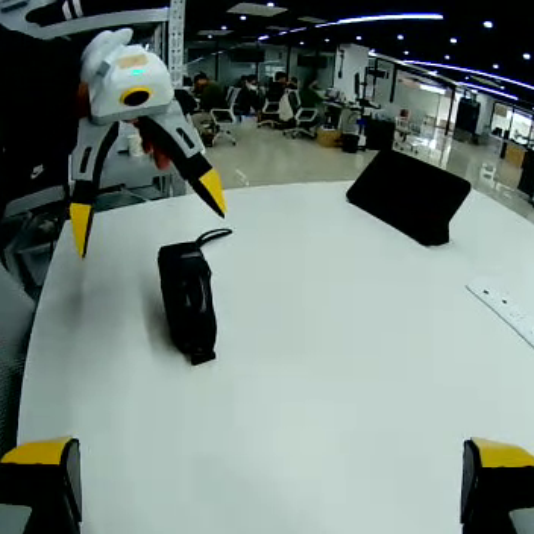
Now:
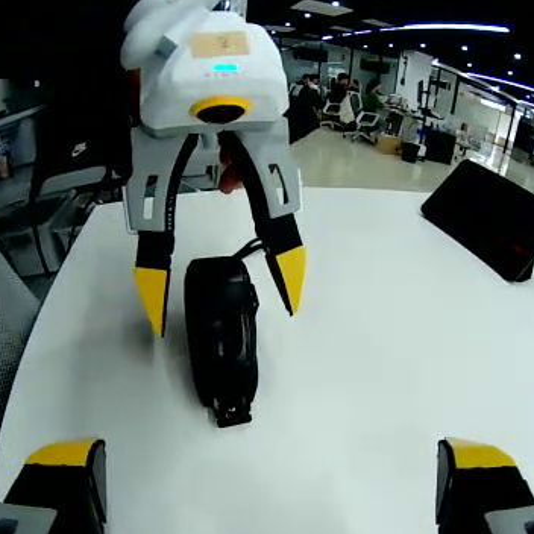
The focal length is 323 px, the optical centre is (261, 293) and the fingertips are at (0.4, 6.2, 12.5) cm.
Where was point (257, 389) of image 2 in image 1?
[216, 337]
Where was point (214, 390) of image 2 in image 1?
[186, 334]
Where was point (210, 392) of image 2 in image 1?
[183, 337]
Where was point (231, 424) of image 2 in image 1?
[199, 361]
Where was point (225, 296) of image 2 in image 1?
[187, 265]
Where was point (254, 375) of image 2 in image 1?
[213, 325]
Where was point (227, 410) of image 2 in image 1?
[195, 349]
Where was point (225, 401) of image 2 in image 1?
[194, 342]
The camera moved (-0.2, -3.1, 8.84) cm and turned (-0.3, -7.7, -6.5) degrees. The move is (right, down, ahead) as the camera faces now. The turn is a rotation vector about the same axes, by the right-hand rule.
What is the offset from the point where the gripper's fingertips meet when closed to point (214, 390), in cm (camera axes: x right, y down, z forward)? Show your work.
Same point in image 1: (186, 334)
Lens distortion: small
Without the rotation = (186, 334) rotated by (0.3, 7.7, 6.5) degrees = (227, 325)
Disparity in y = 325 - 390 = -65 px
Pixels from centre = 325 - 293 = 32 px
Depth = (focal length · move down - pixels from centre · move ahead) / disparity = (323 · (-3.1) - 32 · 8.84) / (-65) = (-1001.3 - 282.88) / (-65) = -1284.18 / (-65) = 19.8 cm
Right of the camera ≈ -3.0 cm
Down from the camera ≈ 6.2 cm
From the fingertips = (right, down, depth) - fingertips = (-3.0, 6.2, 19.8) - (0.4, 6.2, 12.5) = (-3.4, 0.0, 7.3) cm
Is that point where the fingertips would close? no
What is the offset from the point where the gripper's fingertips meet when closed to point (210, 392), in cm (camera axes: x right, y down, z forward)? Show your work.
Same point in image 1: (183, 337)
Lens distortion: small
Without the rotation = (183, 337) rotated by (0.3, 7.7, 6.5) degrees = (223, 328)
Disparity in y = 328 - 392 = -64 px
Pixels from centre = 328 - 293 = 35 px
Depth = (focal length · move down - pixels from centre · move ahead) / disparity = (323 · (-3.1) - 35 · 8.84) / (-64) = (-1001.3 - 309.4) / (-64) = -1310.7 / (-64) = 20.5 cm
Right of the camera ≈ -3.4 cm
Down from the camera ≈ 6.5 cm
From the fingertips = (right, down, depth) - fingertips = (-3.4, 6.5, 20.5) - (0.4, 6.2, 12.5) = (-3.8, 0.3, 8.0) cm
Is that point where the fingertips would close? no
